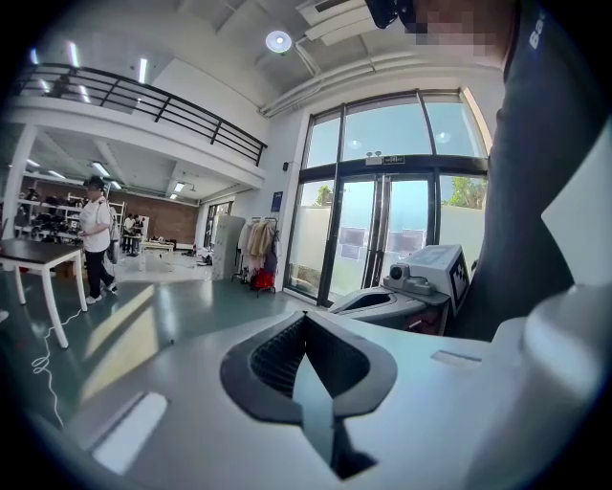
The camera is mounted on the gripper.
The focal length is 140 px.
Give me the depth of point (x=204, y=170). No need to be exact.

About 2.4 m

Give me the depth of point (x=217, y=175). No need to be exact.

About 2.6 m

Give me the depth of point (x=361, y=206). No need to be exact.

About 2.2 m

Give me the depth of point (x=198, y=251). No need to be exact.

About 5.3 m

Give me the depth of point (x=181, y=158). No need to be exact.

About 1.8 m

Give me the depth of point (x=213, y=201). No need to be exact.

About 5.4 m

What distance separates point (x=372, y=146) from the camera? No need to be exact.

About 2.1 m

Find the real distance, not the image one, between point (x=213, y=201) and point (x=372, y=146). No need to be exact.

About 6.0 m

